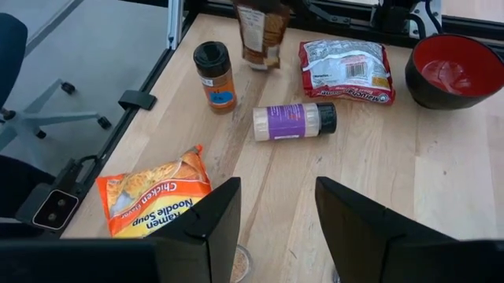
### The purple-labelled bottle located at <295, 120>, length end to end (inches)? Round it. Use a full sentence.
The span of the purple-labelled bottle located at <295, 120> along its longest direction is 4 in.

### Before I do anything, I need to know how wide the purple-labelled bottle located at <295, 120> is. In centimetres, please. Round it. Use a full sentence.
The span of the purple-labelled bottle located at <295, 120> from edge to edge is 5 cm.

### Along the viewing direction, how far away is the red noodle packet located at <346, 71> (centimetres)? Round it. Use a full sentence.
Along the camera's viewing axis, the red noodle packet located at <346, 71> is 37 cm out.

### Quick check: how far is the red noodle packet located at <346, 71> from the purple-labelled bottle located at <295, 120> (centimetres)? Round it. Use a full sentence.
The Euclidean distance from the red noodle packet located at <346, 71> to the purple-labelled bottle located at <295, 120> measures 11 cm.

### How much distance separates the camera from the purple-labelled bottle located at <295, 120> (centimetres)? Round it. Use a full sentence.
The z-distance from the camera to the purple-labelled bottle located at <295, 120> is 34 cm.

